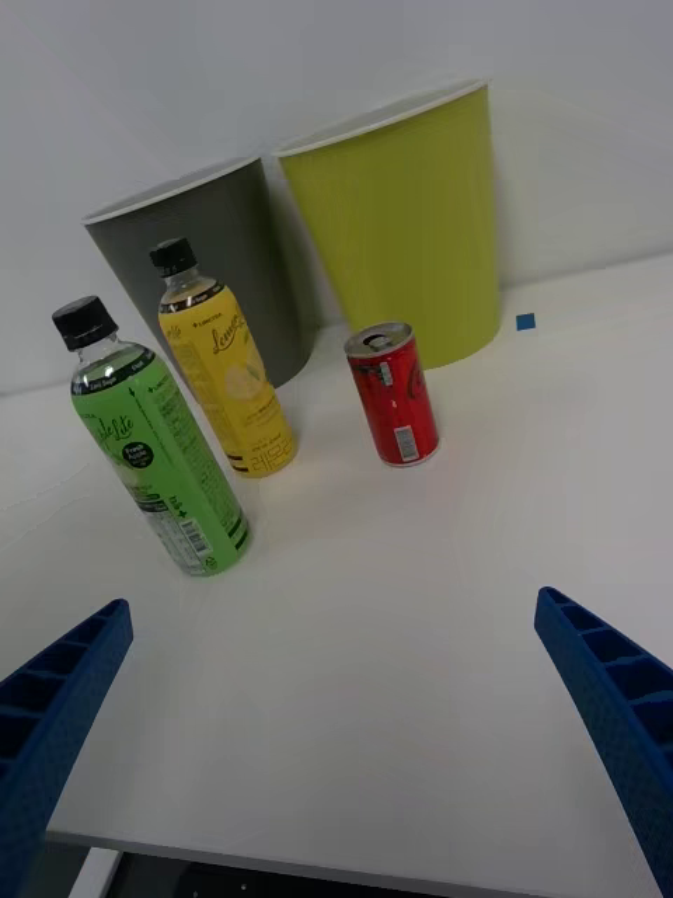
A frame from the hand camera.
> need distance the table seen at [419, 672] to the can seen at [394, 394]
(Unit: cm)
Best guess: 19.5 centimetres.
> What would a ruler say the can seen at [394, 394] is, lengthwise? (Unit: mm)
Looks like 113 millimetres.
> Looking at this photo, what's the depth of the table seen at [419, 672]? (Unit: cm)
Around 29.8 centimetres.
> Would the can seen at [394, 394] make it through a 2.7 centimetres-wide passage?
No
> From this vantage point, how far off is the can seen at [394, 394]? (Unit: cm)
I'd say 40.6 centimetres.
